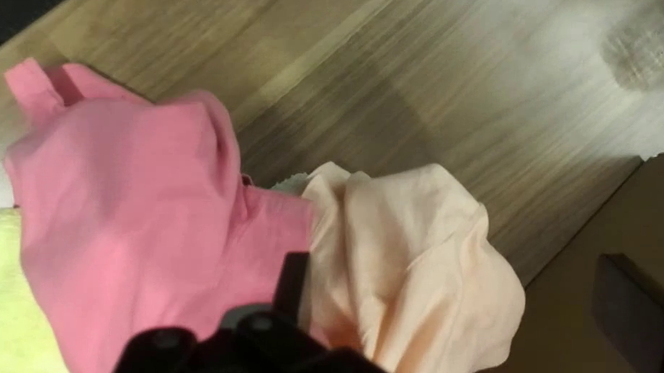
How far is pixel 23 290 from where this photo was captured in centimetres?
25.4

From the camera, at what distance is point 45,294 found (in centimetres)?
20.5

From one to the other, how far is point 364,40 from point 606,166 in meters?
0.203

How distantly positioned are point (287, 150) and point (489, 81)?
0.149 metres

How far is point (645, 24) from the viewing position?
388 millimetres

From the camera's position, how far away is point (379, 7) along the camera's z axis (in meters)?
0.350

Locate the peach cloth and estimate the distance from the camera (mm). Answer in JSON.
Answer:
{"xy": [432, 260], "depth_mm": 225}

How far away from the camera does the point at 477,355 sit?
251 millimetres

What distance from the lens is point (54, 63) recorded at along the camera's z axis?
314 mm

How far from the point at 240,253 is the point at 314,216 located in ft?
0.118

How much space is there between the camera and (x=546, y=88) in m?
0.374

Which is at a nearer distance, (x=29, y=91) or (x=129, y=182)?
(x=129, y=182)

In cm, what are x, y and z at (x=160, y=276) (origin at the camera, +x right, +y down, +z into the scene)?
(-6.3, 3.3, 19.6)

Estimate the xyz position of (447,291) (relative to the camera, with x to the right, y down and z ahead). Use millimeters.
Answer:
(51, 46, 228)

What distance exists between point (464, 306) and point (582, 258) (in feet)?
0.529

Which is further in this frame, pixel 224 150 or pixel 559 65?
pixel 559 65

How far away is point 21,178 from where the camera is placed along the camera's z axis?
0.728ft

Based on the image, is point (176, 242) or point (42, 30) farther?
point (42, 30)
